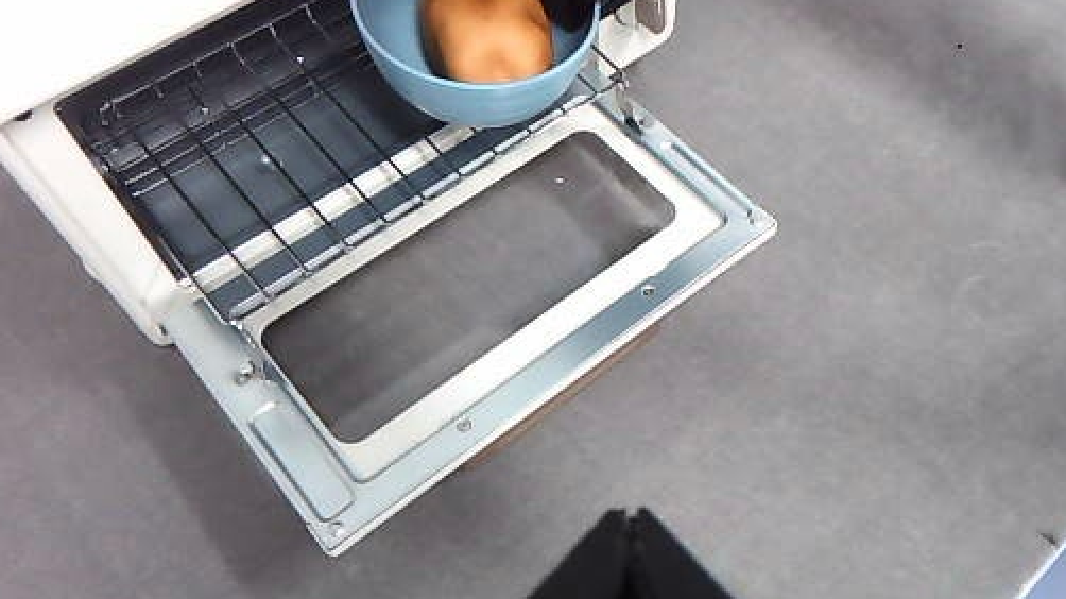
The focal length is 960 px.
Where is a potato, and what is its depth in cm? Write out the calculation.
Position in the image: (491, 13)
Endpoints: (424, 25), (541, 6)
Span in pixels = sqrt((541 - 424)**2 + (25 - 6)**2) = 119 px
Actual span ~ 5.9 cm
Distance from the camera = focal length * actual span / span in pixels = 960 * 5.9 / 119 = 47.6 cm
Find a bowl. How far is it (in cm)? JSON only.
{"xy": [410, 39], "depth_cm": 49.4}
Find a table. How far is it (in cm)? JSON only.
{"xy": [886, 264], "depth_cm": 57.9}
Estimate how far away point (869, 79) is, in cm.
65.0
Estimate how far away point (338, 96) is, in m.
0.571
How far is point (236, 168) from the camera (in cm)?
54.0
